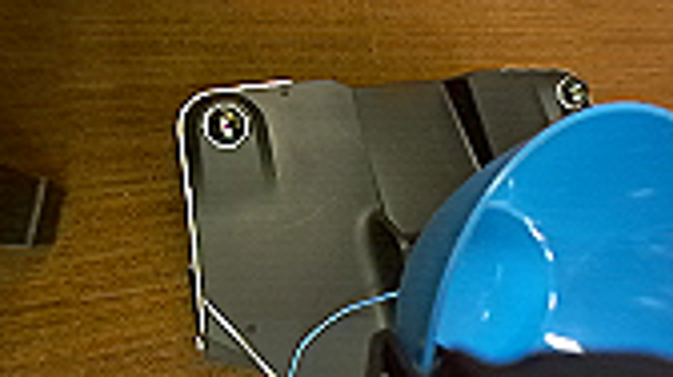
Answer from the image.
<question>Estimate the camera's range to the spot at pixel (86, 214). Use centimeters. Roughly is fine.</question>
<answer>Approx. 51 cm</answer>
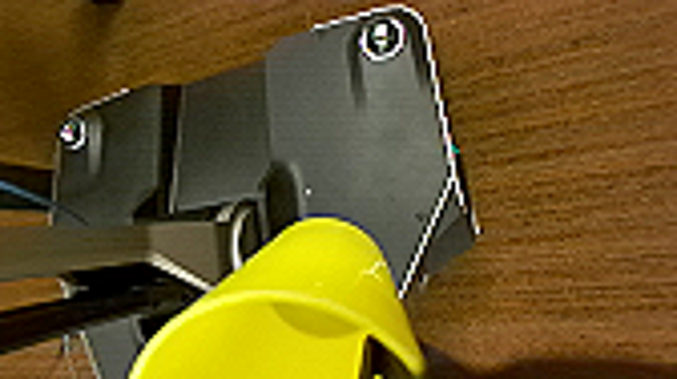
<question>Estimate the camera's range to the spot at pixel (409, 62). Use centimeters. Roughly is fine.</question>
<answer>Approx. 46 cm</answer>
